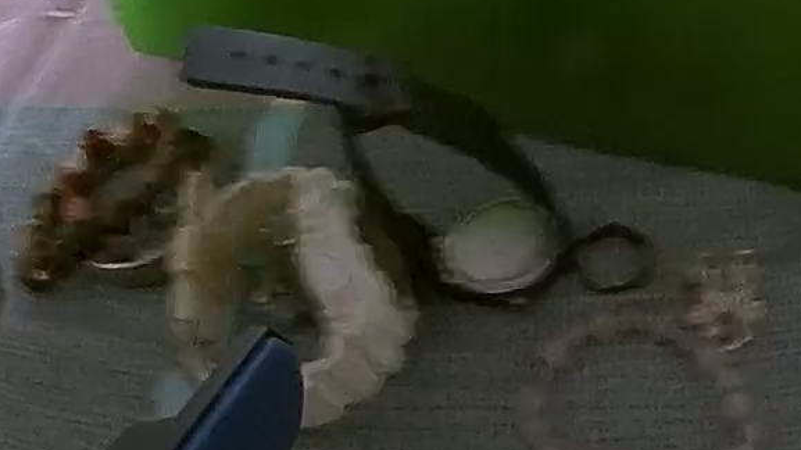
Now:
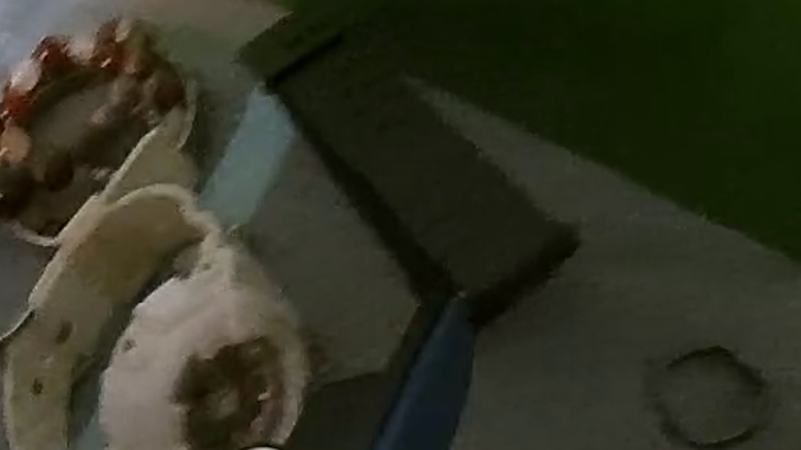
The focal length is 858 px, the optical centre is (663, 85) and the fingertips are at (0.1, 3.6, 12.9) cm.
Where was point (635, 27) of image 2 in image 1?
[510, 10]
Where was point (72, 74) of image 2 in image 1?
[113, 154]
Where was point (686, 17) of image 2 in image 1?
out of view
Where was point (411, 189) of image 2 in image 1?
[385, 164]
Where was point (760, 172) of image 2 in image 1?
[612, 98]
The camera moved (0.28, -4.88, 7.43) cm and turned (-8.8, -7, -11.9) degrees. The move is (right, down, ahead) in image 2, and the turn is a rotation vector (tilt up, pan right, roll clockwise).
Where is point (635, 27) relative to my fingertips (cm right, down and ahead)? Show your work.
Same point in image 1: (510, 10)
Lens distortion: small
Corrected for the turn = (510, 10) rotated by (8.8, 7, 11.9) degrees = (646, -143)
Disparity in y = -143 - 27 = -170 px
Pixels from centre = -143 - 85 = -228 px
Depth = (focal length * move down - pixels from centre * move ahead) / disparity = (858 * (-4.88) - (-228) * 7.43) / (-170) = (-4187.04 - (-1694.04)) / (-170) = -2493 / (-170) = 14.7 cm
Right of the camera = (x - centre x) * depth / focal length = (635 - 663) * 14.7 / 858 = -0.5 cm
Down from the camera = (y - centre y) * depth / focal length = (27 - 85) * 14.7 / 858 = -1.0 cm
From the fingertips = (right, down, depth) - fingertips = (-0.5, -1.0, 14.7) - (0.1, 3.6, 12.9) = (-0.6, -4.6, 1.8) cm
Would closing now pinch that exact spot? no
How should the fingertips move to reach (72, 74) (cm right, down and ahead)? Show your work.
Same point in image 1: (113, 154)
Lens distortion: noticeable, but triangulation still works here
Corrected for the turn = (113, 154) rotated by (8.8, 7, 11.9) degrees = (257, -75)
Disparity in x = 257 - 72 = 185 px
Pixels from centre = 257 - 663 = -406 px
Depth = (focal length * move right - pixels from centre * move ahead) / disparity = (858 * 0.28 - (-406) * 7.43) / 185 = (240.24 - (-3016.58)) / 185 = 3256.82 / 185 = 17.6 cm
Right of the camera ≈ -14.7 cm
Down from the camera ≈ -0.3 cm
From the fingertips = (right, down, depth) - fingertips = (-14.7, -0.3, 17.6) - (0.1, 3.6, 12.9) = (-14.8, -3.9, 4.7) cm
Would closing now pinch that exact spot? no
